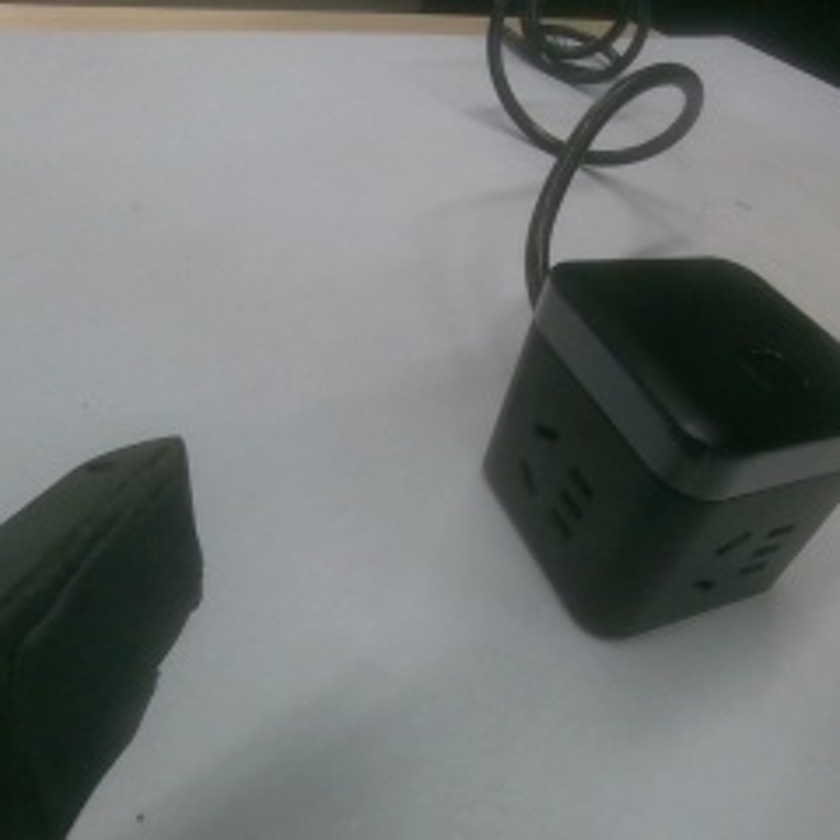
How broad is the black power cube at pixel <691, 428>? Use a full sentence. A gripper closing on the black power cube at pixel <691, 428> needs an opening of about 7.6 cm.
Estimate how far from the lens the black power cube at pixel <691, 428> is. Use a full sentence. The camera is separated from the black power cube at pixel <691, 428> by 12.8 cm.
